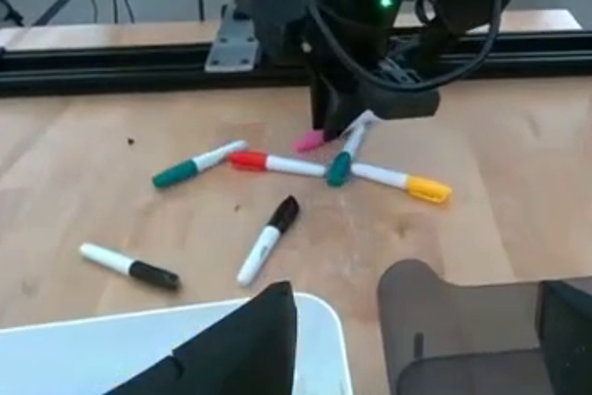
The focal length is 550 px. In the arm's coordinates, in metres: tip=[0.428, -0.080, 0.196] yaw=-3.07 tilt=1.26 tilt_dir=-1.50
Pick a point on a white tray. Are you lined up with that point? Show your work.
White tray: pixel (22, 372)
Spot straight below the gripper: below the picture
Gap right in the picture ≈ -0.176 m
Gap up in the picture ≈ 0.082 m
Picture right, in the arm's axes = (cos(yaw), sin(yaw)) = (cos(-3.07), sin(-3.07)) = (-0.997, -0.072)
Picture up, in the arm's axes = (-sin(yaw), cos(yaw)) = (0.072, -0.997)
Move = gap right × picture right + gap up × picture up = -0.176 × (-0.997, -0.072) + 0.082 × (0.072, -0.997) = (0.181, -0.069) m
Goal = tip + move = (0.428, -0.080) + (0.181, -0.069) = (0.609, -0.149) m
Length of the move = √(0.181² + (-0.069)²) = 0.194 m
Lined up (within 0.02 m)? 0.194 ≥ 0.02, so no
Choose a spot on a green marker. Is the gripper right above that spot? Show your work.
Green marker: pixel (209, 159)
Spot straight below the gripper: below the picture
Gap right in the picture ≈ -0.142 m
Gap up in the picture ≈ 0.320 m
Picture right, in the arm's axes = (cos(yaw), sin(yaw)) = (cos(-3.07), sin(-3.07)) = (-0.997, -0.072)
Picture up, in the arm's axes = (-sin(yaw), cos(yaw)) = (0.072, -0.997)
Move = gap right × picture right + gap up × picture up = -0.142 × (-0.997, -0.072) + 0.320 × (0.072, -0.997) = (0.165, -0.309) m
Goal = tip + move = (0.428, -0.080) + (0.165, -0.309) = (0.593, -0.389) m
Length of the move = √(0.165² + (-0.309)²) = 0.350 m
Lined up (within 0.02 m)? 0.350 ≥ 0.02, so no
